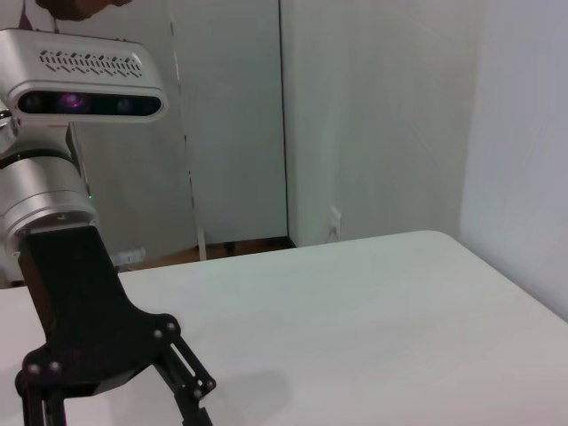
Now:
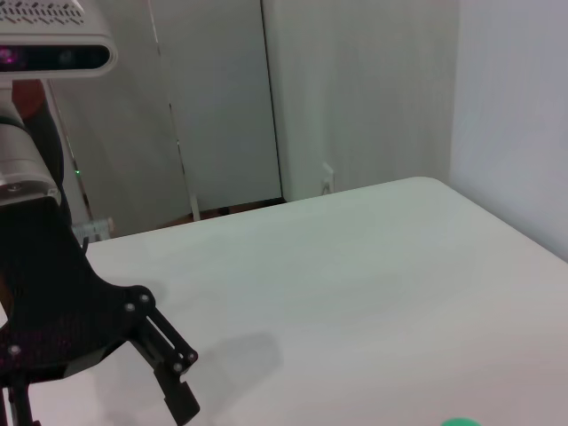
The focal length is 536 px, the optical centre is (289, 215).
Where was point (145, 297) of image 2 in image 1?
[171, 325]
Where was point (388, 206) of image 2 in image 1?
[395, 254]
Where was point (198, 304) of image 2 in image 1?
[208, 337]
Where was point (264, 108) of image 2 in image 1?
[277, 149]
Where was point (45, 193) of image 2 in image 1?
[88, 223]
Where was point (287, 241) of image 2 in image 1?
[297, 282]
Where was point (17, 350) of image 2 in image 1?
[56, 366]
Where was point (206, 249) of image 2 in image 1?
[218, 284]
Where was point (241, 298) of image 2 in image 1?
[251, 334]
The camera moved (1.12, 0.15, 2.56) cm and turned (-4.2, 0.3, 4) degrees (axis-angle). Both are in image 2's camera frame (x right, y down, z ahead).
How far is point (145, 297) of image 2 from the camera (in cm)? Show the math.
In image 1: (171, 325)
Lens distortion: small
Corrected for the turn = (171, 325) rotated by (4.2, -0.3, -4) degrees = (176, 293)
Parallax in x = 176 - 145 = 31 px
Pixels from centre = 176 - 289 = -113 px
Depth = (focal length × move right - pixels from centre × move ahead) / parallax = (536 × 1.12 - (-113) × 2.56) / 31 = (600.32 - (-289.28)) / 31 = 889.6 / 31 = 28.7 cm
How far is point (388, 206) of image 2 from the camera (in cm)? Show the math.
In image 1: (395, 254)
Lens distortion: small
Corrected for the turn = (395, 254) rotated by (4.2, -0.3, -4) degrees = (393, 207)
Parallax in x = 393 - 388 = 5 px, too small to triangulate
Depth ≈ 66.7 cm
